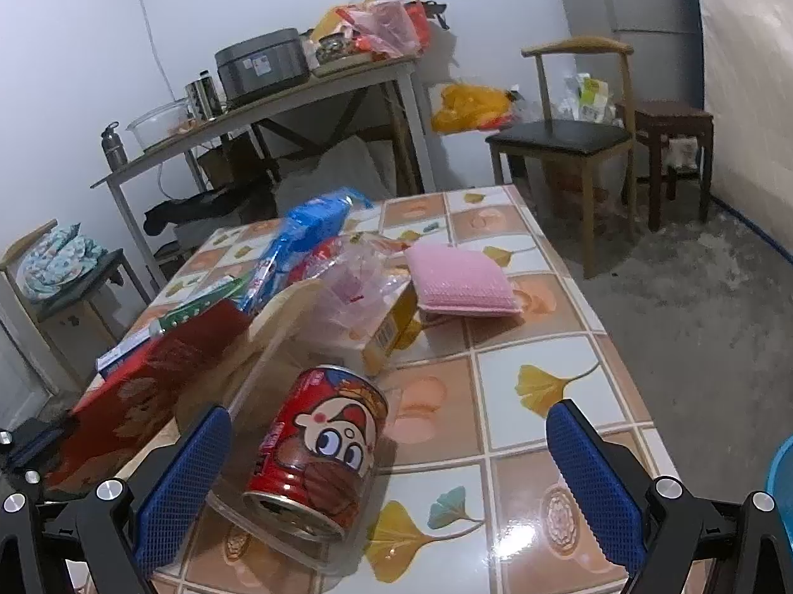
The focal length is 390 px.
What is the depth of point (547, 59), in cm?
173.4
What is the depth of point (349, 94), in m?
1.684
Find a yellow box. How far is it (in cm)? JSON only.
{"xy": [393, 328], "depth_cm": 31.8}
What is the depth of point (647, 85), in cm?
125.3
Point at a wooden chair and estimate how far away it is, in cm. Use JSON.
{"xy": [564, 139], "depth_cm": 98.9}
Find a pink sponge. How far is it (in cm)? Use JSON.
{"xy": [460, 281], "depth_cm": 30.3}
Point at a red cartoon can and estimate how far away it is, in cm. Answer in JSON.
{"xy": [317, 448], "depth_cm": 17.7}
